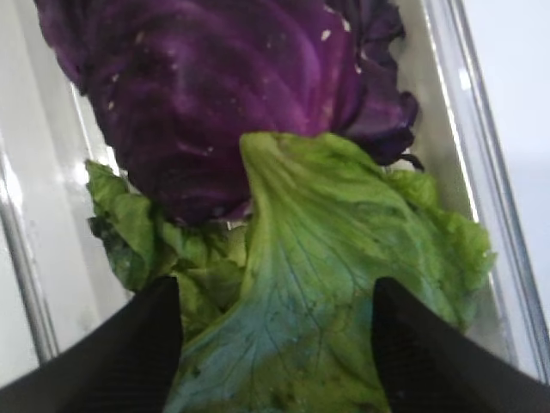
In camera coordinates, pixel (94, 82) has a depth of 13.4 centimetres.
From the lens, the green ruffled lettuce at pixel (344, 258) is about 13.6 centimetres away.
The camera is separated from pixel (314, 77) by 12.7 centimetres.
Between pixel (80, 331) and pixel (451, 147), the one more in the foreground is pixel (451, 147).
